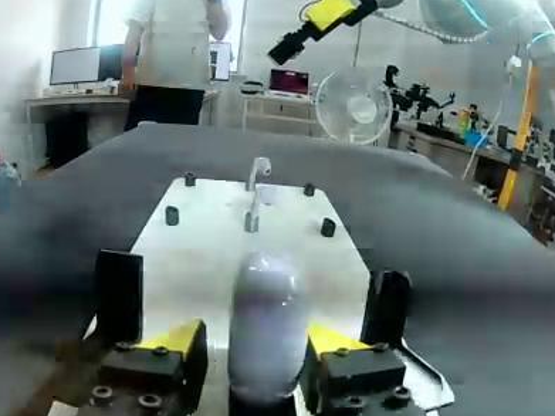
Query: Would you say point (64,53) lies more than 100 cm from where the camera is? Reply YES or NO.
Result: YES
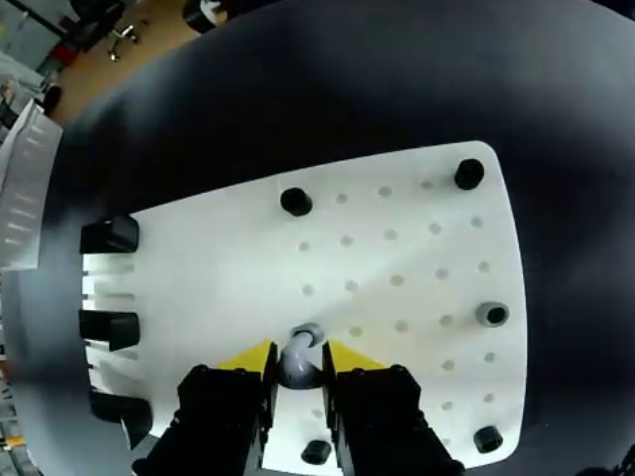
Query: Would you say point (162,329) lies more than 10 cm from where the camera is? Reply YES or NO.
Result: YES
